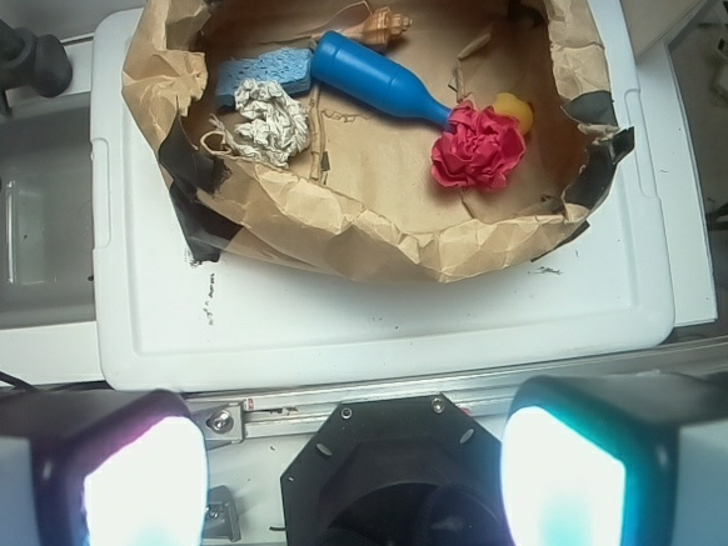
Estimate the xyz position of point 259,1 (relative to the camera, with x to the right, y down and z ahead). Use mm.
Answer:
(-74, -194, 280)

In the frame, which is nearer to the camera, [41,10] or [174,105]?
[174,105]

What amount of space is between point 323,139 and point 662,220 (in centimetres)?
25.8

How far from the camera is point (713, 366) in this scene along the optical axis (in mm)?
306

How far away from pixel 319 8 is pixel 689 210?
0.32m

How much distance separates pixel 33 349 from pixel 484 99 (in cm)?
40.0

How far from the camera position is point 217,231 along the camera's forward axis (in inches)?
8.78

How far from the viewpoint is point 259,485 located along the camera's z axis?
0.29 meters

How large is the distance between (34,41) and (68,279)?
20.1 cm

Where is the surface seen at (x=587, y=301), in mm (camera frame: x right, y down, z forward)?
(160, 21, 298)

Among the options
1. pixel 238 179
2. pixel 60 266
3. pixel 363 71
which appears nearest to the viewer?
pixel 238 179

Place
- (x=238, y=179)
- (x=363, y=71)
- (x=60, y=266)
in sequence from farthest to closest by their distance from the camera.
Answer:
(x=60, y=266) > (x=363, y=71) > (x=238, y=179)

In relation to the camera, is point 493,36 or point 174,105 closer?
point 174,105

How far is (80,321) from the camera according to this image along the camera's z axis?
30.8 centimetres

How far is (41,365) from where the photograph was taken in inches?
11.87

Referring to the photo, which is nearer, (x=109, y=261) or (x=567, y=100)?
(x=567, y=100)

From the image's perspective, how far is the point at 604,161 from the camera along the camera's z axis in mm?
181

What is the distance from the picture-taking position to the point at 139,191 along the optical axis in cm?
29.9

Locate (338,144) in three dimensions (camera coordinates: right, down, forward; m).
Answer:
(-0.018, -0.094, 0.298)

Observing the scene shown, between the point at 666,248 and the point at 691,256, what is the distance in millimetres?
24

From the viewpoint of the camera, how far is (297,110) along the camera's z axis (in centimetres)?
26.6

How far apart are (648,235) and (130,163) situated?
39.1cm

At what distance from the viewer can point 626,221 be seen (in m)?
0.30
